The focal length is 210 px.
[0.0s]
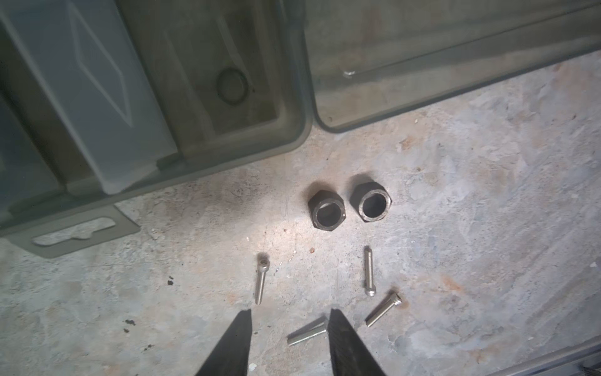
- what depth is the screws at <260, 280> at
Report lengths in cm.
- 15.1 cm
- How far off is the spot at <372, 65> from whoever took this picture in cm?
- 11.1 cm
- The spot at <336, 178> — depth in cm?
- 13.1 cm
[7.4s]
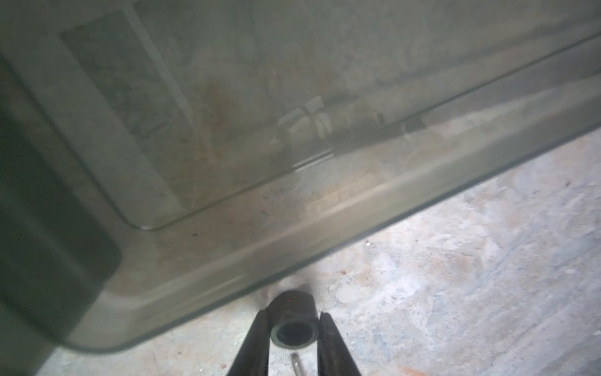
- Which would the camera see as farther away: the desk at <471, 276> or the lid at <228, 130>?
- The desk
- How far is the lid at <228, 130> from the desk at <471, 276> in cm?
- 13.1 cm
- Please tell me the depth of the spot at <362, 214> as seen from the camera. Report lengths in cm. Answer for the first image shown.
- 13.0 cm
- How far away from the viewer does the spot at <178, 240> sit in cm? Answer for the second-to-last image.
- 13.4 cm
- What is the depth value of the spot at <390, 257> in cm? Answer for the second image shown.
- 9.5 cm
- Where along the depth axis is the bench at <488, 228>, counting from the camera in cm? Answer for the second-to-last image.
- 15.6 cm
